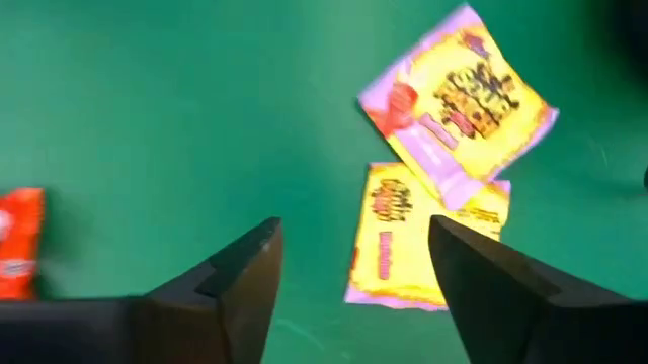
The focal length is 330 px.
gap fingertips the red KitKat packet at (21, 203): 17 cm
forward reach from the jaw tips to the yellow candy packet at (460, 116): 8 cm
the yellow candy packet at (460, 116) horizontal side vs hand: right
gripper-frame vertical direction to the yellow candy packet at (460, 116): up
